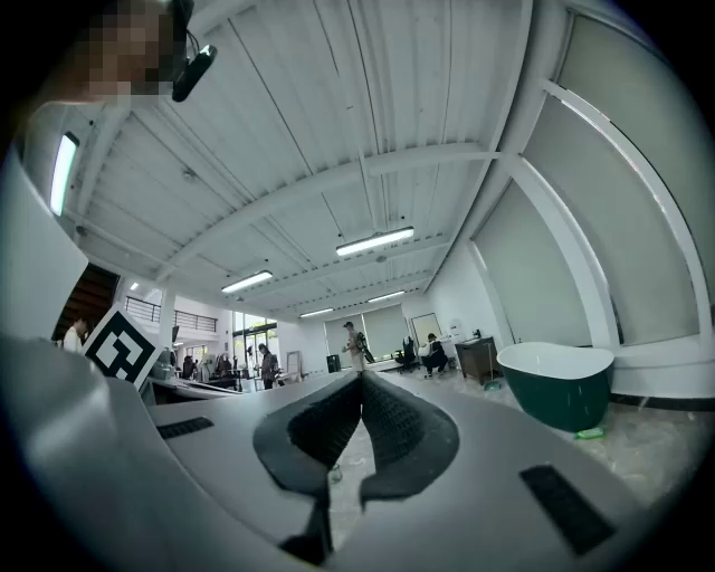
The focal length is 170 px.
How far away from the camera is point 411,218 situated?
2633 millimetres

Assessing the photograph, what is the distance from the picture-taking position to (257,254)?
261.6 centimetres

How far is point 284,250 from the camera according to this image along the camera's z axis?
273.4 centimetres

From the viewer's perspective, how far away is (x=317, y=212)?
7.044 ft

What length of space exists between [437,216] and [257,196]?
2.743m

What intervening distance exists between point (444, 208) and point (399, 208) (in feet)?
2.703

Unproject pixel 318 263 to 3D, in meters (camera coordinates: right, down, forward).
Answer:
(-0.885, -0.506, 3.371)

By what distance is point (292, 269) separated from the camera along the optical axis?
3.375m

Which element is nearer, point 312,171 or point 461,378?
point 312,171

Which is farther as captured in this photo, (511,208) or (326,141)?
(511,208)

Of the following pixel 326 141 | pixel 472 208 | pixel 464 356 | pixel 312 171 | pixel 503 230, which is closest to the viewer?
pixel 326 141

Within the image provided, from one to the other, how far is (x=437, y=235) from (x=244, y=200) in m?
3.371

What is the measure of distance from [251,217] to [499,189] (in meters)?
3.204

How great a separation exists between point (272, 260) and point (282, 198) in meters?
1.600

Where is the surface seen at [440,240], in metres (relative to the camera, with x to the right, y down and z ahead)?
(1.606, -0.966, 3.215)

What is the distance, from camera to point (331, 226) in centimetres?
245.4

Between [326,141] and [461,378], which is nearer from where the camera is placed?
[326,141]

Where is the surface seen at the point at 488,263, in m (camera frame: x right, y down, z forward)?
(2.246, -0.441, 2.580)

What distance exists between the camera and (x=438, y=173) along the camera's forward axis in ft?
6.049

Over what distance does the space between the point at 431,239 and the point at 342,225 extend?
188.9 centimetres

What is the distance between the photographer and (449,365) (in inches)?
166.49

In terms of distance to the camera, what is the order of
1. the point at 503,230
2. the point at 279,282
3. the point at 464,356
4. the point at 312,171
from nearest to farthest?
the point at 312,171 → the point at 503,230 → the point at 464,356 → the point at 279,282

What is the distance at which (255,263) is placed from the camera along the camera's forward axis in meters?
2.832
